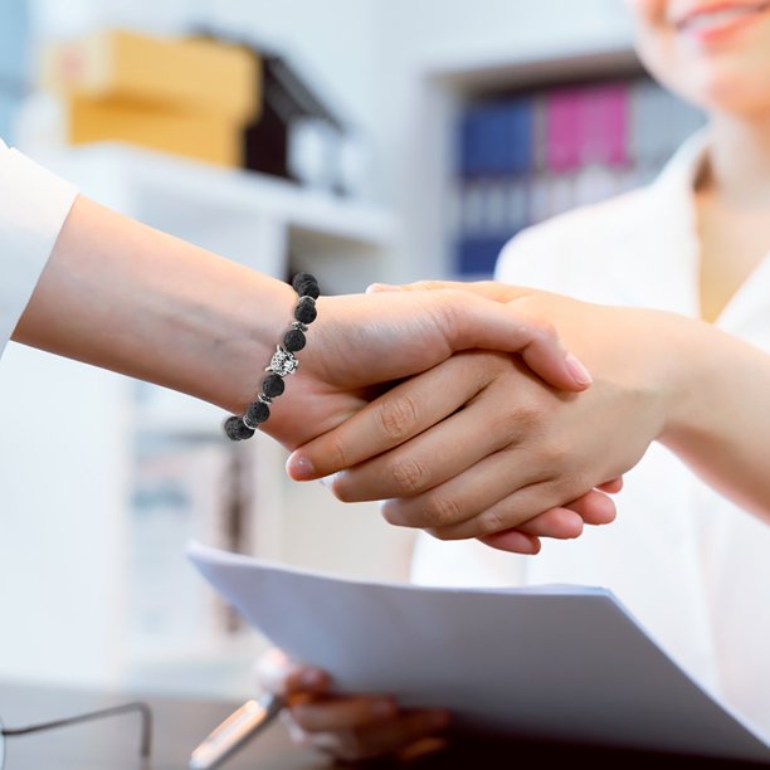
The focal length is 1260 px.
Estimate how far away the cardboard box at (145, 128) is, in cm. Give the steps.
Edges: (67, 116), (243, 142)
Physical size: about 31.1 cm
Size in pixels = sqrt((243 - 67)^2 + (142 - 116)^2) = 178 px
Depth = focal length * physical size / size in pixels = 1260 * 31.1 / 178 = 220.1 cm
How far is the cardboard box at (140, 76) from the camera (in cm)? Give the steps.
Edges: (46, 55), (260, 86)
Physical size: about 36.9 cm
Size in pixels = sqrt((260 - 46)^2 + (86 - 55)^2) = 216 px
Depth = focal length * physical size / size in pixels = 1260 * 36.9 / 216 = 215.2 cm
